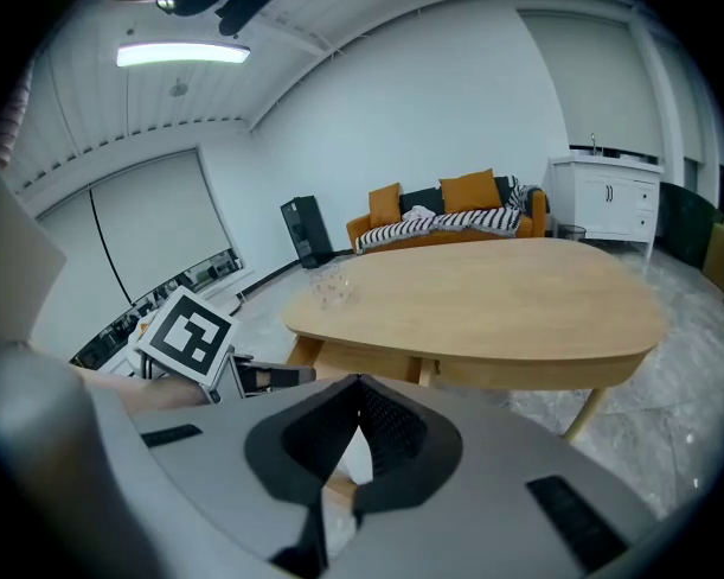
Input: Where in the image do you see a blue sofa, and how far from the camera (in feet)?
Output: I can't tell, because I don't see any blue sofa.
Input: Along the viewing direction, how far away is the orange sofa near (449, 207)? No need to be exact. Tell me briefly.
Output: Close to 5ft.
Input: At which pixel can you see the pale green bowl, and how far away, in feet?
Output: I don't see any pale green bowl in this image.
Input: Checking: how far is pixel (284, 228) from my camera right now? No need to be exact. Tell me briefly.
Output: I'd say 10ft.
